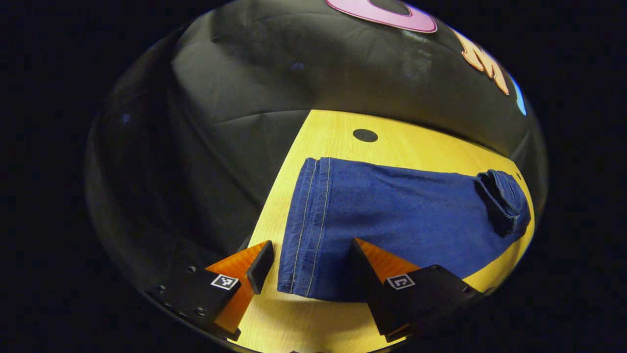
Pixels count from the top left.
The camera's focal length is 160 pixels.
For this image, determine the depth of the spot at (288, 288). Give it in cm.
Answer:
About 12.2 centimetres from the camera.
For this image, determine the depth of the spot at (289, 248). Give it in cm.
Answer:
About 15.3 centimetres from the camera.
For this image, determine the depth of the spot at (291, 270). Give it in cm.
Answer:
About 13.7 centimetres from the camera.
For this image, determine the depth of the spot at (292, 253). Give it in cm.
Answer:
About 14.9 centimetres from the camera.
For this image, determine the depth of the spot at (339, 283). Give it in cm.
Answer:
About 12.7 centimetres from the camera.
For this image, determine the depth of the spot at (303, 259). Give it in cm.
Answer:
About 14.4 centimetres from the camera.
